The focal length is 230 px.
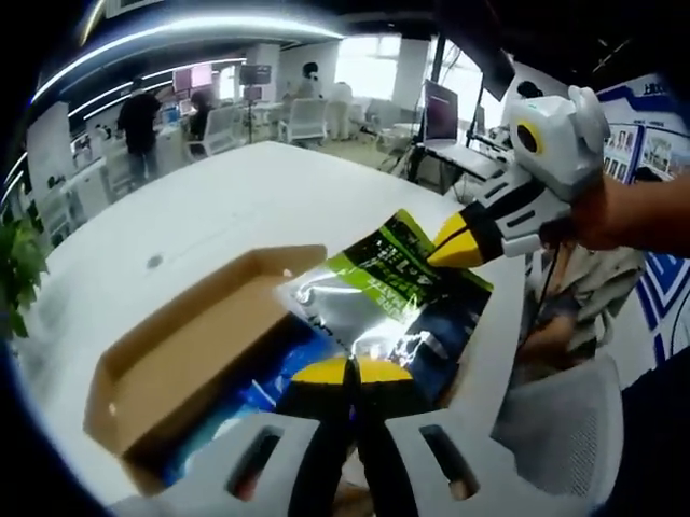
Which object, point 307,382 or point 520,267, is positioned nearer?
point 307,382

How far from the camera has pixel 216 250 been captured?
0.37 meters

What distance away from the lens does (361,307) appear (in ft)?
0.48

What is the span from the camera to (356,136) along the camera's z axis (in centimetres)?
414.2

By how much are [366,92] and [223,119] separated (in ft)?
11.04

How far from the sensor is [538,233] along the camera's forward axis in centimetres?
12.5

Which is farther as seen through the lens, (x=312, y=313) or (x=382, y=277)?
(x=382, y=277)

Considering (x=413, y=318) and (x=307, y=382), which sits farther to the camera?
(x=413, y=318)

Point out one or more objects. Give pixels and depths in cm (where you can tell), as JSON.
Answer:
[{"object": "blue packet", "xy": [283, 372], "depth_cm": 18.5}, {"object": "open cardboard shoe box", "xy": [178, 350], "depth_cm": 19.5}, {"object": "grey mesh chair", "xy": [566, 431]}]

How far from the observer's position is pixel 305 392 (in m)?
0.07

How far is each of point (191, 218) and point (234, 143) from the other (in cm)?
237.6

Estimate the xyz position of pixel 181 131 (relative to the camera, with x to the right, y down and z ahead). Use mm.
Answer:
(-2056, -1496, 1825)

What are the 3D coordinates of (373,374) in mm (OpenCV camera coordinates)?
(8, 48, 84)

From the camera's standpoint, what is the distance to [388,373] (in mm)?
85

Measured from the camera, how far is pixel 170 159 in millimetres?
1854

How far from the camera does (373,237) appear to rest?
7.70 inches

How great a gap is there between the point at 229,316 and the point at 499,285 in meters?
0.46

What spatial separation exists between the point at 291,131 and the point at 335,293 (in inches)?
104.29
